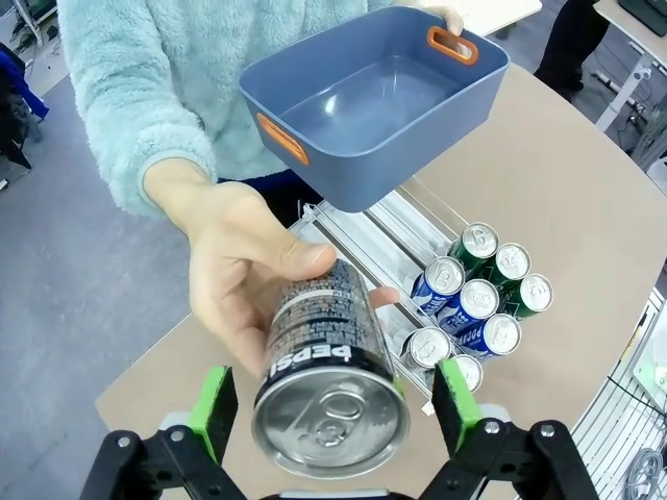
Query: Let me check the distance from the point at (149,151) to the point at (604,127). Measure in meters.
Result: about 1.950 m
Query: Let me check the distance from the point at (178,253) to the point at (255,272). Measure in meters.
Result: about 1.516 m
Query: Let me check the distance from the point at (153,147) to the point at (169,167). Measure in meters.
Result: about 0.027 m
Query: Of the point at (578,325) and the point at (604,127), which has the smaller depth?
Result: the point at (578,325)
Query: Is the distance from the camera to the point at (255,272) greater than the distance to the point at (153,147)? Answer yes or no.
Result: no
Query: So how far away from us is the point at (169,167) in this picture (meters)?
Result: about 0.279 m
